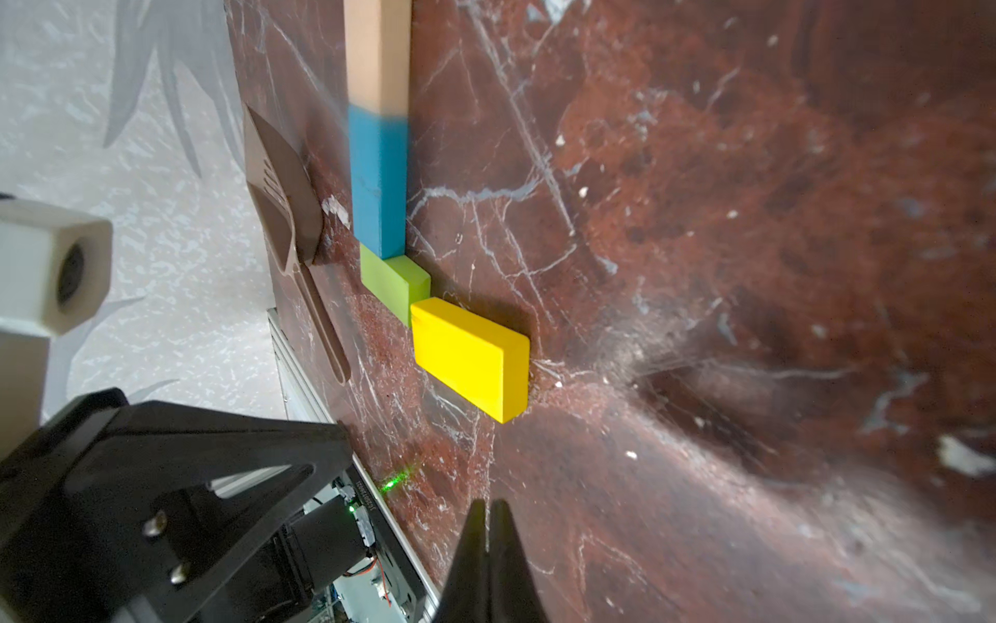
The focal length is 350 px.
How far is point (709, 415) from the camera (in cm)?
9.0
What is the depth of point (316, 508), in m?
0.351
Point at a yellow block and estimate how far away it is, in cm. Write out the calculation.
Position in the image: (468, 351)
Edge pixels: (454, 389), (485, 318)
Apparent size = √((485 − 454)² + (389 − 318)²) = 77 px
True size ≈ 3.2 cm
Depth = focal length × true size ÷ apparent size = 350 × 3.2 ÷ 77 = 14.5 cm
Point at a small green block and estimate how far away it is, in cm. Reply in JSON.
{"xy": [396, 280], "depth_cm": 16.9}
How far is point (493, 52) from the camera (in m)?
0.111
